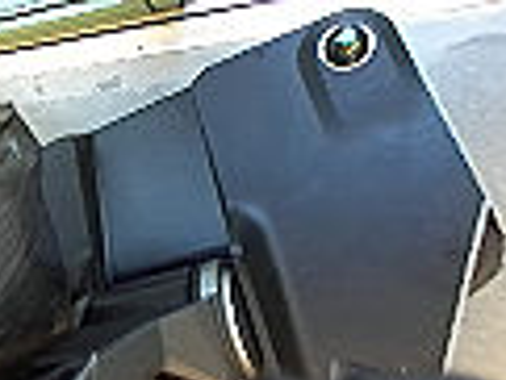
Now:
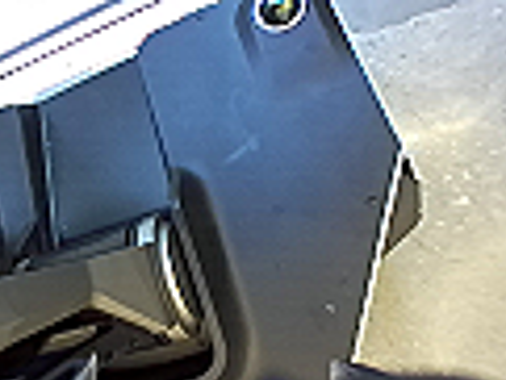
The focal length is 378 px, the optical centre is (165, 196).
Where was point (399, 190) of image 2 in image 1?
[482, 244]
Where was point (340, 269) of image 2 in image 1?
[416, 327]
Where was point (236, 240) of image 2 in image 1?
[299, 288]
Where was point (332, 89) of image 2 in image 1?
[405, 132]
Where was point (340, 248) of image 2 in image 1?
[415, 304]
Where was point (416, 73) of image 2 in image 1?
[488, 101]
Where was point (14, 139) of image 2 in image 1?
[70, 170]
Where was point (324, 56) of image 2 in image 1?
[396, 96]
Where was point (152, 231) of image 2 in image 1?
[215, 280]
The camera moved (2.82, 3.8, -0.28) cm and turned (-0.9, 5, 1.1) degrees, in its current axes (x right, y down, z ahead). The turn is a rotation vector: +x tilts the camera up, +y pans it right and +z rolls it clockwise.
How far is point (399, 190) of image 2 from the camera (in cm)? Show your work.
In image 1: (482, 244)
Lens distortion: small
With the camera's turn undone = (482, 244) rotated by (0.9, -5, -1.1) degrees = (430, 230)
Parallax in y = 230 - 190 = 40 px
Pixels from centre = 230 - 196 = 34 px
Depth = (focal length · move down - pixels from centre · move ahead) / parallax = (378 · 3.8 - 34 · (-0.28)) / 40 = (1436.4 - (-9.52)) / 40 = 1445.92 / 40 = 36.1 cm
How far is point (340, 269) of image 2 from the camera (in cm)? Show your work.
In image 1: (416, 327)
Lens distortion: small
With the camera's turn undone = (416, 327) rotated by (0.9, -5, -1.1) degrees = (372, 310)
Parallax in y = 310 - 269 = 41 px
Pixels from centre = 310 - 196 = 114 px
Depth = (focal length · move down - pixels from centre · move ahead) / parallax = (378 · 3.8 - 114 · (-0.28)) / 41 = (1436.4 - (-31.92)) / 41 = 1468.32 / 41 = 35.8 cm
